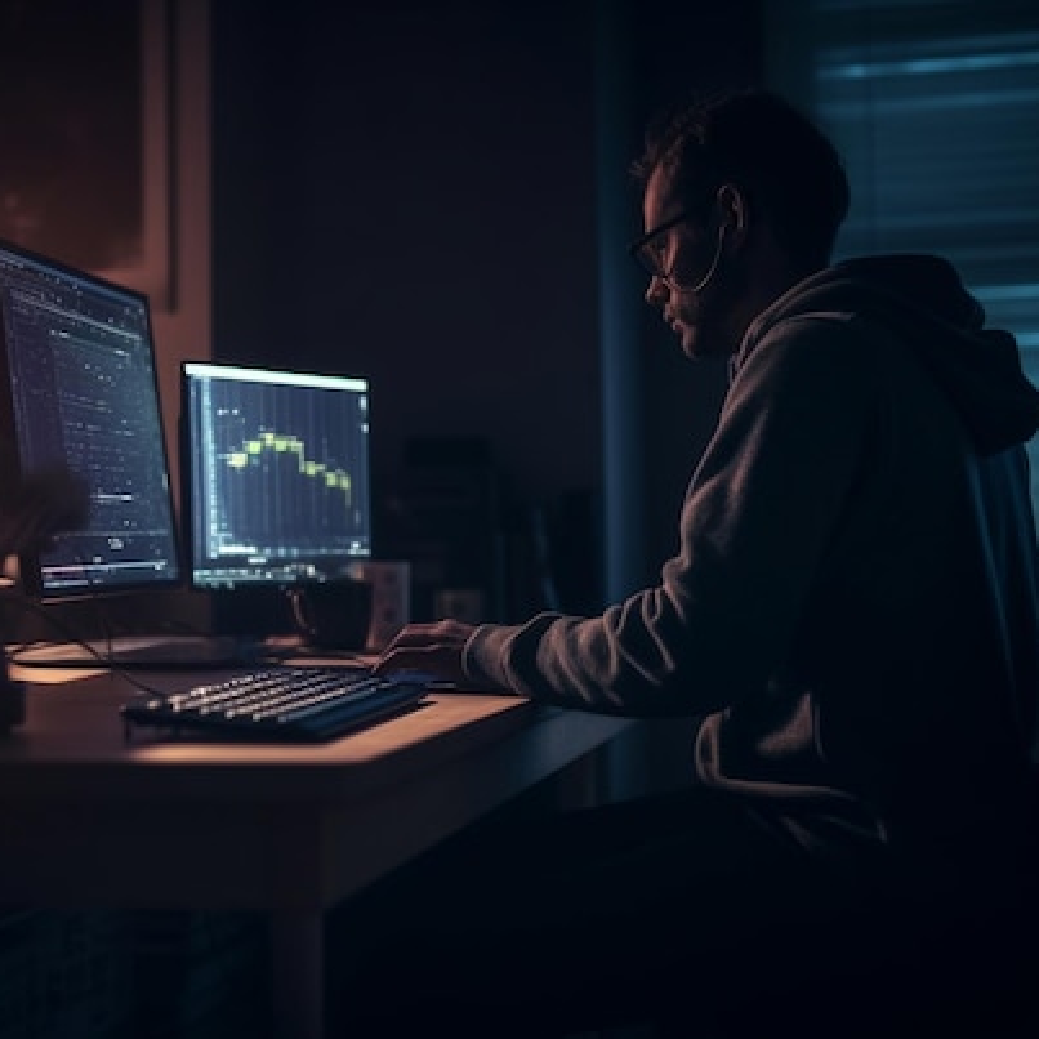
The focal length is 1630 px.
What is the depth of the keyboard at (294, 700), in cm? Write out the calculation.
Endpoints: (126, 705), (417, 704)
Real size ≈ 24.2 cm
Apparent size = √((417 - 126)² + (705 - 704)²) = 291 px
Depth = focal length × real size / apparent size = 1630 × 24.2 / 291 = 135.6 cm
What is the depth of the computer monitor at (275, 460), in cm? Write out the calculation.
Endpoints: (279, 370), (279, 584)
Real size ≈ 32.5 cm
Apparent size = 584 - 370 = 214 px
Depth = focal length × real size / apparent size = 1630 × 32.5 / 214 = 247.5 cm
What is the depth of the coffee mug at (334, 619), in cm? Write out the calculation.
Endpoints: (290, 612), (371, 612)
Real size ≈ 11.7 cm
Apparent size = 371 - 290 = 81 px
Depth = focal length × real size / apparent size = 1630 × 11.7 / 81 = 235.4 cm
